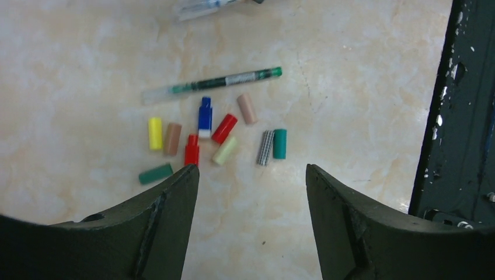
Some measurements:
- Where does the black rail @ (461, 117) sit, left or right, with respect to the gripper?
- Right.
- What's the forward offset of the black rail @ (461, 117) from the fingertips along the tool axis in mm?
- 119 mm.
